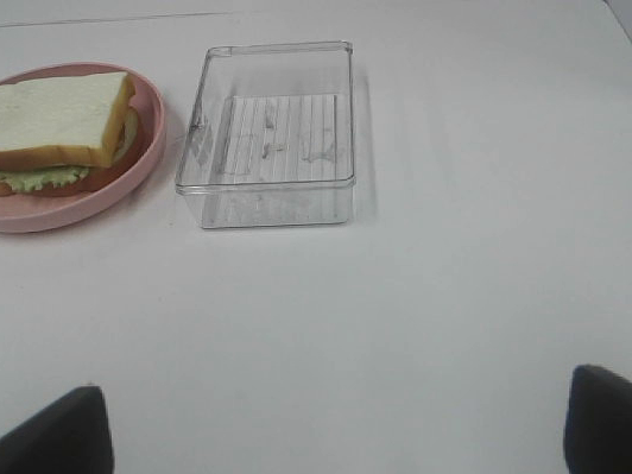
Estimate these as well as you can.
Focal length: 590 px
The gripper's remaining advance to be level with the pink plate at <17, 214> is 0.36 metres.
